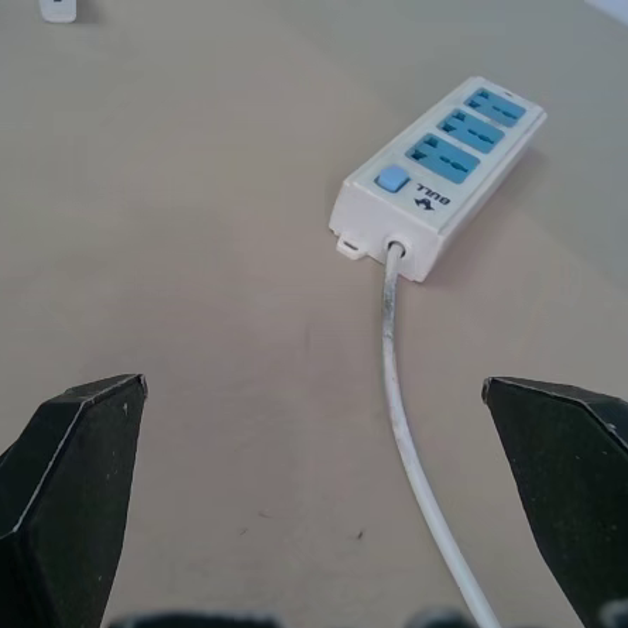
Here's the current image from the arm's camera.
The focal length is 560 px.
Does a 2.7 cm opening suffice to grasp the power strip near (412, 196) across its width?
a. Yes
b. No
b.
